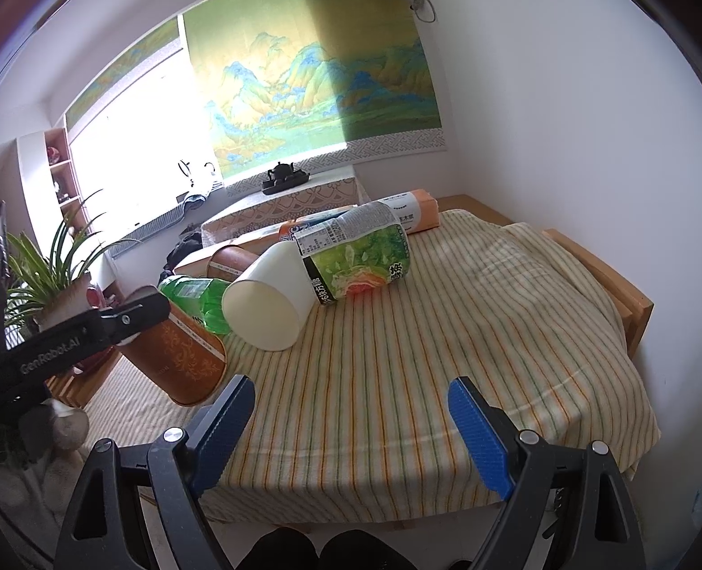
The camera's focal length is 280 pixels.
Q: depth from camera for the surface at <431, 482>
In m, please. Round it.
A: 0.12
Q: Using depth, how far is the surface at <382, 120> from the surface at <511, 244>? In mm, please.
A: 1544
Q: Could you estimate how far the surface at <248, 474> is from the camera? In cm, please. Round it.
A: 13
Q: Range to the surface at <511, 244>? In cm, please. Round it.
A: 30
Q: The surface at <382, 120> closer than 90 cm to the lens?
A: no
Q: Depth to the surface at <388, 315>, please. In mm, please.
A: 248
